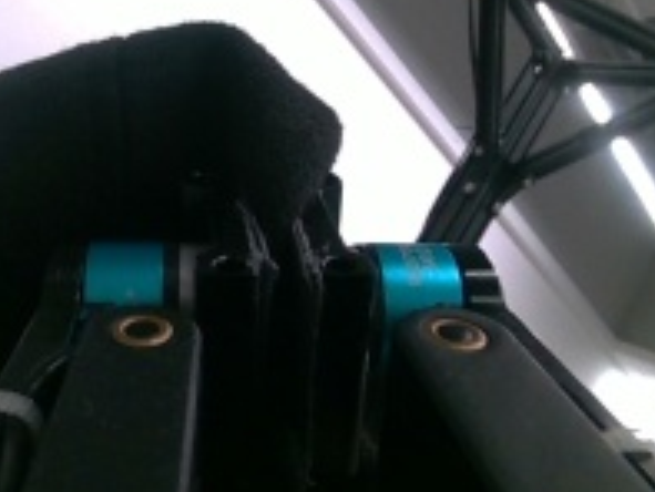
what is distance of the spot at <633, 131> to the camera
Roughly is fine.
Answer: 157 centimeters.
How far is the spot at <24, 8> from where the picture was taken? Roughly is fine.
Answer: 263 centimeters.
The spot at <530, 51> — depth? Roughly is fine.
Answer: 164 centimeters.
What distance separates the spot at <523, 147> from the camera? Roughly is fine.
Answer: 162 centimeters.
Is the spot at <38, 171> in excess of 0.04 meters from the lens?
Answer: Yes.
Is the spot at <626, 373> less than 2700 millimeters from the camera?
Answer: No.
